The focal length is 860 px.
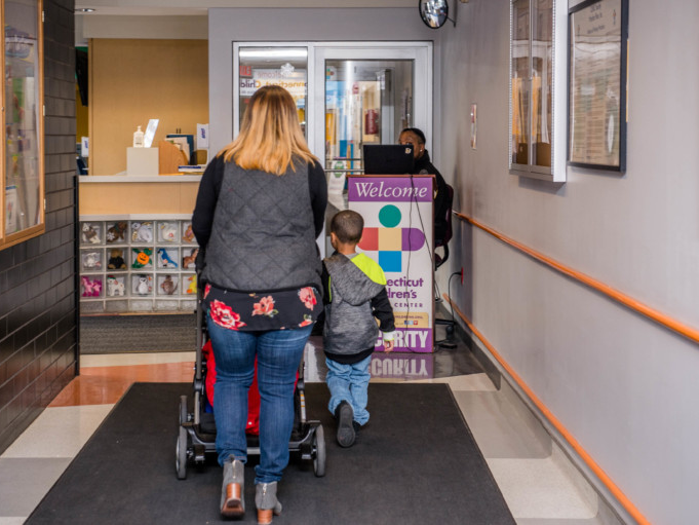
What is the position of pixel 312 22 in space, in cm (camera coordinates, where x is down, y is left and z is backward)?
(-218, 34, -780)

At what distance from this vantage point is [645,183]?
2.79 m

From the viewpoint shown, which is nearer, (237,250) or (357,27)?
(237,250)

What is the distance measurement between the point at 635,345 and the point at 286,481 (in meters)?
1.52

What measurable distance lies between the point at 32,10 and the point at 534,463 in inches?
129

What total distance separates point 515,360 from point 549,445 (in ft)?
2.70

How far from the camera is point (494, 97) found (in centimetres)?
531

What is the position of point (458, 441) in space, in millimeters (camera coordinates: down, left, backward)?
(841, -512, -4050)

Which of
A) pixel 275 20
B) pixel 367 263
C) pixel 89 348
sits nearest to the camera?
pixel 367 263

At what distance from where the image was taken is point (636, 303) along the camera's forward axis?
282 cm

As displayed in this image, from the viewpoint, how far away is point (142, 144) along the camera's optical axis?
8270mm

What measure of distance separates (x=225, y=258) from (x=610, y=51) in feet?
5.12

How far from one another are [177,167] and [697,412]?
6.35 meters

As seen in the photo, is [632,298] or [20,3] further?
[20,3]

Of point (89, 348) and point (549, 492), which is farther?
point (89, 348)

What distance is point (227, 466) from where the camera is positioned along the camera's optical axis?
3107 mm

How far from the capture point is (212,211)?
3171 mm

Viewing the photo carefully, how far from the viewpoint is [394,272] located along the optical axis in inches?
233

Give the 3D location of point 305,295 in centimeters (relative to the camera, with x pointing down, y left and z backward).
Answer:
(12, 16, -308)

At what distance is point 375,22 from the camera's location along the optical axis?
7.82 meters

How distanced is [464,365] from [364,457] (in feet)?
6.38

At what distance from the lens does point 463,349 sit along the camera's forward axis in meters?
6.09

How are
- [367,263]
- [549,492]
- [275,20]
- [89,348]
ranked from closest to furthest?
1. [549,492]
2. [367,263]
3. [89,348]
4. [275,20]
